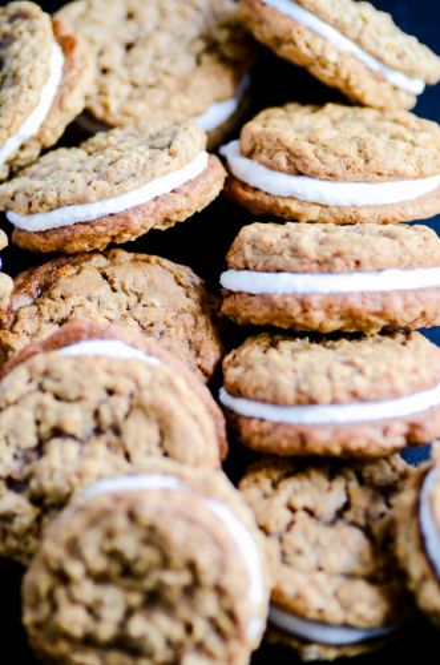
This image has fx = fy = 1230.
| the cream filling layer @ column 110, row 204 overall length | 2.6 inches. |
| object length the round cookie @ column 330, row 552 | 2.3 inches. |
| camera-to-cream filling layer @ column 110, row 204 distance | 15.9 inches. |
| point-to-point distance the round cookie @ column 330, row 552–the cream filling layer @ column 110, row 204 | 5.2 inches. |
